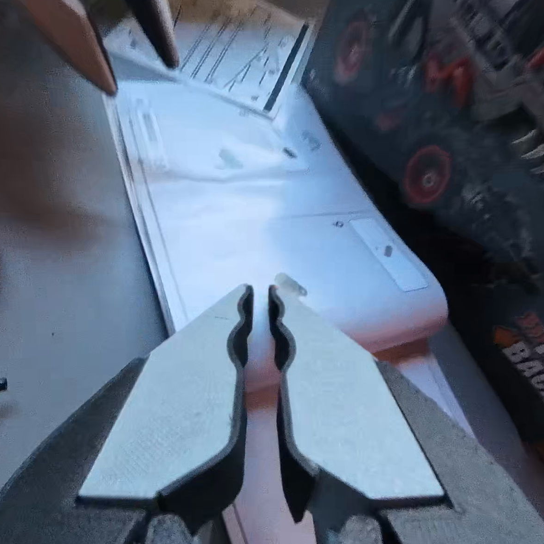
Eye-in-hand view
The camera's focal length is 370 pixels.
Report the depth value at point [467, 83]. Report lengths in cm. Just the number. 17.7
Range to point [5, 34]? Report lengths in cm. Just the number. 22.8
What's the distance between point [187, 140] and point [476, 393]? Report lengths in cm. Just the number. 21.0
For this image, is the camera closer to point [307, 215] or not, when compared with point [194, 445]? no
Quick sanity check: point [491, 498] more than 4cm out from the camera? yes
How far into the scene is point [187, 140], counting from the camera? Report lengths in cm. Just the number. 22.4
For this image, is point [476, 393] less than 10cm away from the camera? no
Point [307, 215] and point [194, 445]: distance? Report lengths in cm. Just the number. 16.1
